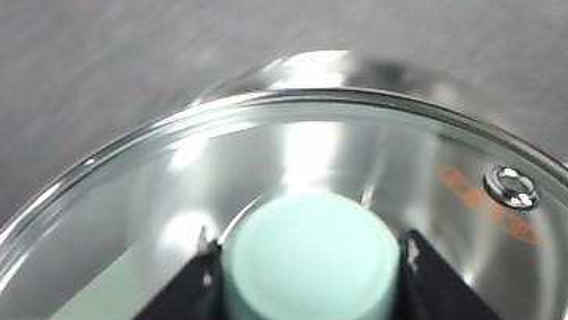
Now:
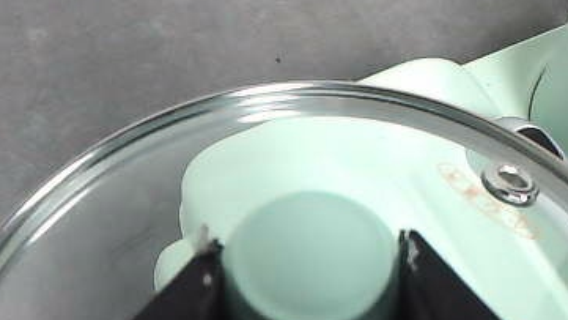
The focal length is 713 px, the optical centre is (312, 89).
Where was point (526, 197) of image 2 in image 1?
moved
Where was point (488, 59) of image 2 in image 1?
[91, 289]
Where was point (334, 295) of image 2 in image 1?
moved
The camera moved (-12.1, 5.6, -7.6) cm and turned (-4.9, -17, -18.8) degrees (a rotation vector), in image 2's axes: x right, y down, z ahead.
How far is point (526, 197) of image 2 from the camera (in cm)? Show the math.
Match in image 1: it moved, so can't triangulate
Depth by eye ≈ 16.7 cm
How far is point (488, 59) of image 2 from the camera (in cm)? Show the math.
Match in image 1: (91, 289)
Lens distortion: small
With the camera's turn undone = (91, 289) rotated by (4.9, 17, 18.8) degrees = (269, 174)
Parallax in x = 269 - 488 = -219 px
Pixels from centre = 269 - 312 = -43 px
Depth = (focal length * move right - pixels from centre * move ahead) / parallax = (713 * (-12.1) - (-43) * (-7.6)) / (-219) = (-8627.3 - 326.8) / (-219) = -8954.1 / (-219) = 40.9 cm
